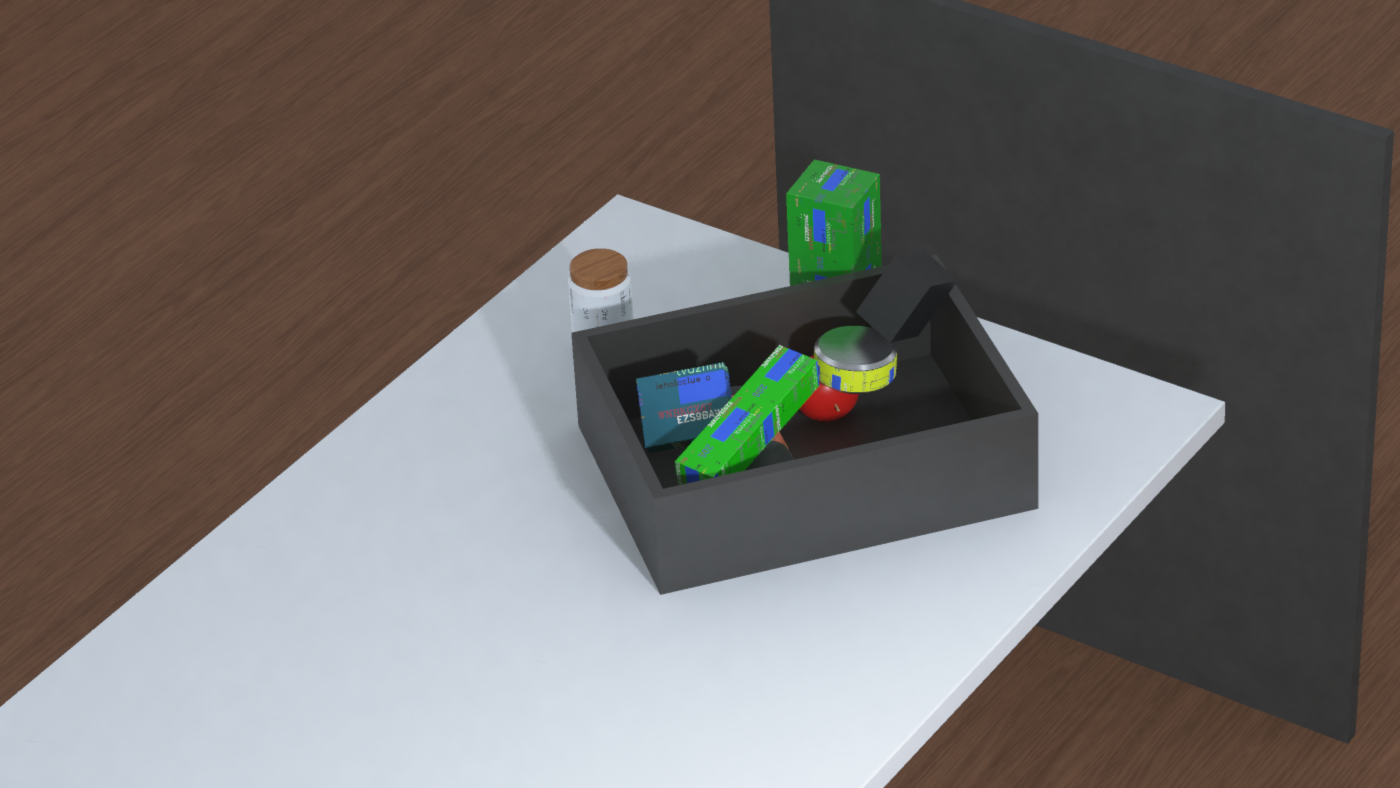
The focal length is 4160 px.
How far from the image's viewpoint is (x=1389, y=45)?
625.1 cm

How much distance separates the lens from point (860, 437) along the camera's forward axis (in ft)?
14.162

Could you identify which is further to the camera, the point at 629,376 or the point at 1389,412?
the point at 1389,412

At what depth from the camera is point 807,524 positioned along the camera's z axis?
413.2cm

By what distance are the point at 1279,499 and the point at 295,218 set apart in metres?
1.756

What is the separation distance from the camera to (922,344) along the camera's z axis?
14.500ft

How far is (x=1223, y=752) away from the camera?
4.978m

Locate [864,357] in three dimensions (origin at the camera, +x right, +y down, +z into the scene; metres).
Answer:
(0.168, -0.037, 4.248)

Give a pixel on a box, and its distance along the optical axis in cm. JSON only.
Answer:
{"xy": [750, 417], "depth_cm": 416.1}

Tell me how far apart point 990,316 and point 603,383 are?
0.864 metres

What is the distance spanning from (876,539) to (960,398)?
25.2cm

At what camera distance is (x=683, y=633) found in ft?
13.373

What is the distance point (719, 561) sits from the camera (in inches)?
162.38

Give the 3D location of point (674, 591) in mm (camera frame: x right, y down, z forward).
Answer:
(-25, 196, 4129)

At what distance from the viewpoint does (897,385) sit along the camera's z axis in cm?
438.7

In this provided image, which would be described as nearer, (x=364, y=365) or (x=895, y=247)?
(x=895, y=247)

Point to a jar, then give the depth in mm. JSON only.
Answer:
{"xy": [599, 289], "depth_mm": 4376}

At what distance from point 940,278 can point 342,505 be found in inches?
25.86

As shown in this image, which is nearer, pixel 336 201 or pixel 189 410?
pixel 189 410
